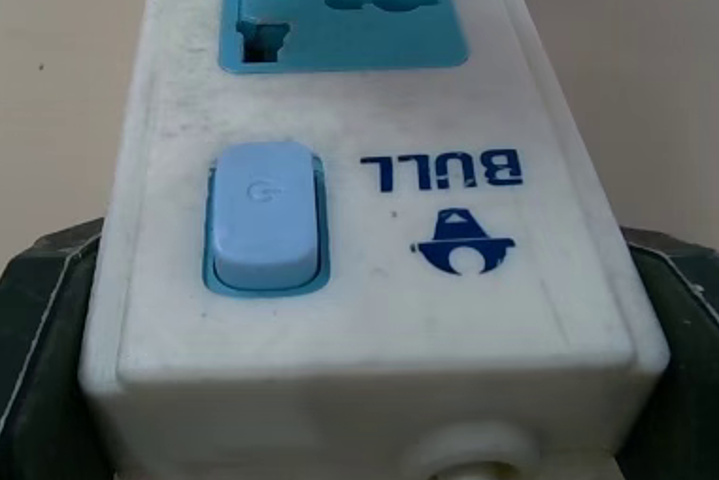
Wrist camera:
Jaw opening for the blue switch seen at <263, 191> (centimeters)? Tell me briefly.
roughly 1.0 cm
